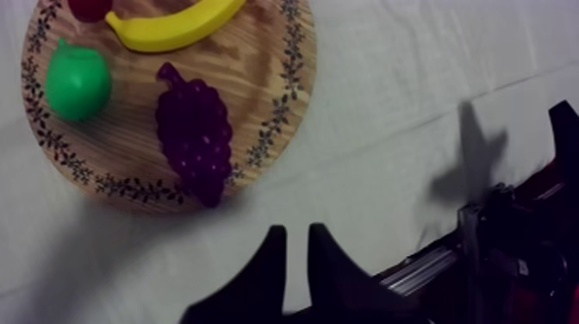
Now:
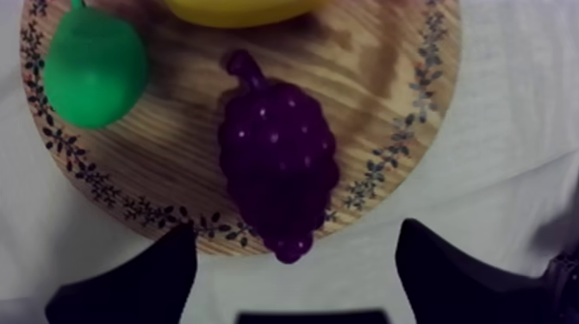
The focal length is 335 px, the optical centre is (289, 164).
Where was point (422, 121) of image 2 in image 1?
[294, 98]
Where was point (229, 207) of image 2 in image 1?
[168, 174]
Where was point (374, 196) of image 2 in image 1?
[268, 156]
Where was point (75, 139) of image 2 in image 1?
[60, 136]
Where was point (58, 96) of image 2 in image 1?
[56, 92]
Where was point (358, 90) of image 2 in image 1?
[247, 84]
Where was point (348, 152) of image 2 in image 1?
[245, 126]
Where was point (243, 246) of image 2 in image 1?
[180, 204]
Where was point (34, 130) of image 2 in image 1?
[29, 135]
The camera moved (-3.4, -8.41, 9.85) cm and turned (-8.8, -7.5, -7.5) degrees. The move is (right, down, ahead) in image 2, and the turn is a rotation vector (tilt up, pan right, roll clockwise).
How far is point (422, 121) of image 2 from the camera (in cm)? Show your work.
Same point in image 1: (294, 98)
Lens distortion: too large to triangulate
Depth ≈ 22.5 cm
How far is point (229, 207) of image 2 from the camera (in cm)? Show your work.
Same point in image 1: (168, 174)
Lens distortion: too large to triangulate
Depth ≈ 23.4 cm
